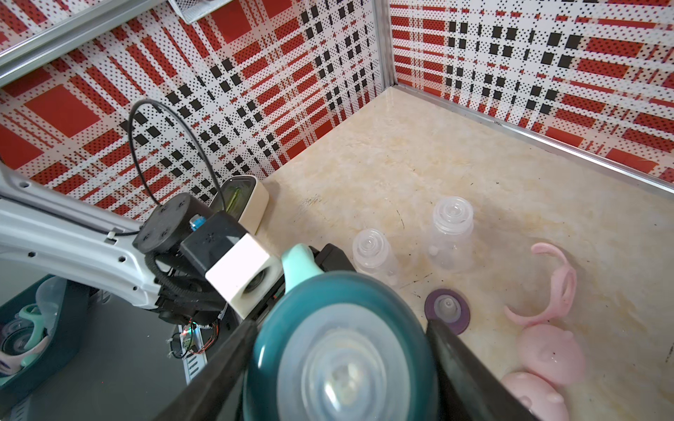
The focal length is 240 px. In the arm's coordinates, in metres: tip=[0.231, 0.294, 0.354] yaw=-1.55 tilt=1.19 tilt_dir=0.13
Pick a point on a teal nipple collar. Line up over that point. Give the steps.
Teal nipple collar: pixel (277, 327)
Where the gripper would land: (340, 341)
Error right in the image ≈ -0.014 m
Error up in the image ≈ -0.002 m
Image right, in the arm's axes = (cos(yaw), sin(yaw)) = (cos(-1.55), sin(-1.55)) = (0.021, -1.000)
Image up, in the arm's axes = (-sin(yaw), cos(yaw)) = (1.000, 0.021)
Move = error right × image right + error up × image up = -0.014 × (0.021, -1.000) + (-0.002) × (1.000, 0.021) = (-0.002, 0.014) m
Target = tip + move = (0.231, 0.294) + (-0.002, 0.014) = (0.229, 0.308) m
Length of the move = √((-0.002)² + 0.014²) = 0.014 m
Lined up before moving (within 0.02 m)? 0.014 < 0.02, so yes
